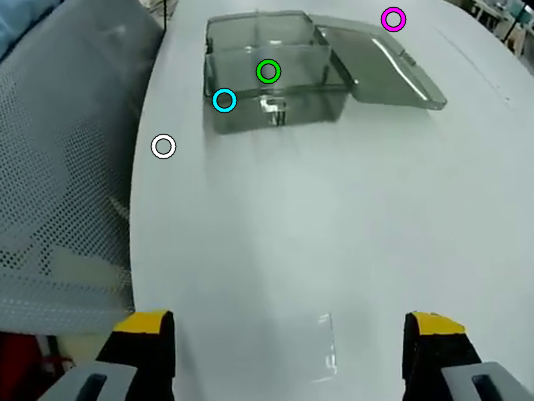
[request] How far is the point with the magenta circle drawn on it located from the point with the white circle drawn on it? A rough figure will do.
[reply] 48 centimetres
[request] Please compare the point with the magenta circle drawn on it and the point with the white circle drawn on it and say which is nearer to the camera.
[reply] The point with the white circle drawn on it
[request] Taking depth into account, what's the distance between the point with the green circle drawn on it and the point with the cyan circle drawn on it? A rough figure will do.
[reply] 7 centimetres
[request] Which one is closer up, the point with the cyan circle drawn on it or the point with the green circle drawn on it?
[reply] The point with the cyan circle drawn on it
